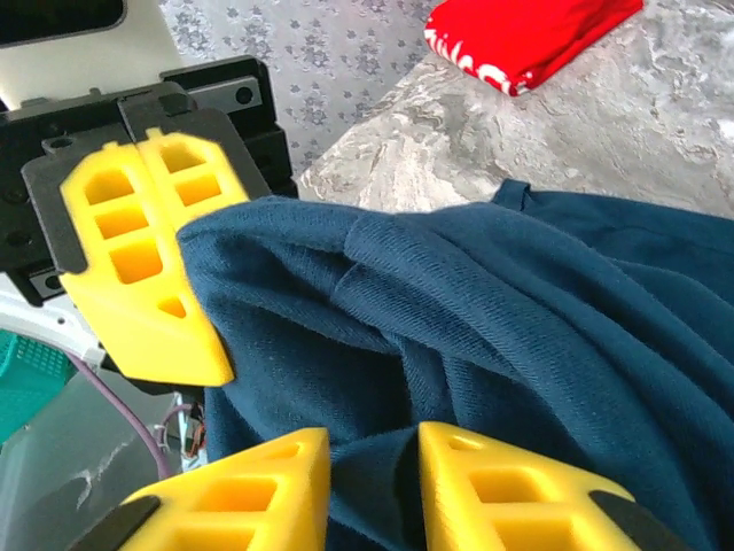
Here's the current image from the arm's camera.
The spot at pixel (x=83, y=456) appears at a camera distance of 61.2 cm.
The spot at pixel (x=459, y=121) appears at a camera distance of 53.2 cm.
The spot at pixel (x=674, y=122) appears at a camera distance of 36.8 cm.
The spot at pixel (x=368, y=178) appears at a camera distance of 57.7 cm.
The spot at pixel (x=624, y=466) appears at a camera distance of 7.2 cm.
The spot at pixel (x=286, y=504) appears at a camera distance of 6.3 cm.
